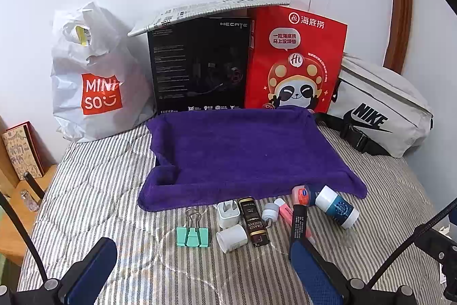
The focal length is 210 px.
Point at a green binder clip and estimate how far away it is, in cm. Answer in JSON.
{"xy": [191, 235], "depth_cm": 26.1}
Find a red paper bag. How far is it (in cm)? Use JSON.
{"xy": [297, 52], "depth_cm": 35.5}
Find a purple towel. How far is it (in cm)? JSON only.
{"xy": [223, 154], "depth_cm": 37.8}
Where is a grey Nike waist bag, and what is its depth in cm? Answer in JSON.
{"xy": [376, 110], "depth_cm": 35.8}
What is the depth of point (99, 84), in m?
0.324
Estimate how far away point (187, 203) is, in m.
0.302
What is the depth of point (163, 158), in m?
0.329
